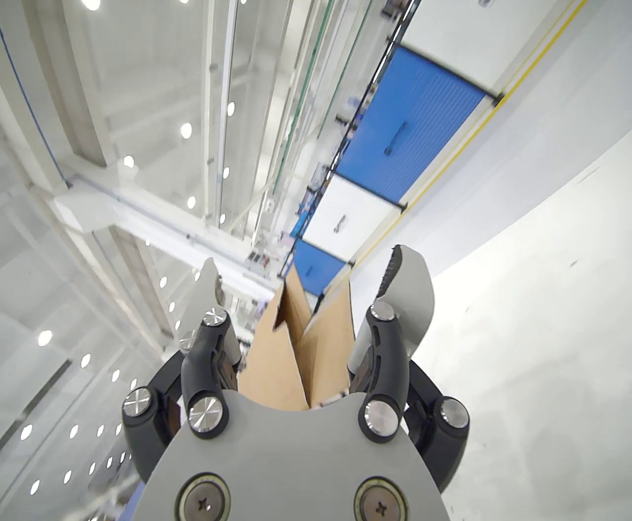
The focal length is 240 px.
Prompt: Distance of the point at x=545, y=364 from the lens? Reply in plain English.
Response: From where the picture was taken, the point at x=545, y=364 is about 0.26 m away.

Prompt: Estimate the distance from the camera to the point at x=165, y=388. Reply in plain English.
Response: The point at x=165, y=388 is at a depth of 0.07 m.

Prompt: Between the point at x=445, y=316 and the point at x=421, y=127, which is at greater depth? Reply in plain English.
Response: Between the point at x=445, y=316 and the point at x=421, y=127, the one lying at greater depth is the point at x=421, y=127.

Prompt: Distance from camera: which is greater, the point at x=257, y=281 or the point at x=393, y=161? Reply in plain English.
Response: Of the point at x=257, y=281 and the point at x=393, y=161, the more distant from the viewpoint is the point at x=257, y=281.

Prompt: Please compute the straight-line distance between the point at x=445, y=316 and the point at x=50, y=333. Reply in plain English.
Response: The real-world distance between the point at x=445, y=316 and the point at x=50, y=333 is approximately 5.11 m.

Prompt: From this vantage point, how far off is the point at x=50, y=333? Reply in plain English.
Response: The distance from the camera to the point at x=50, y=333 is 3.34 m.

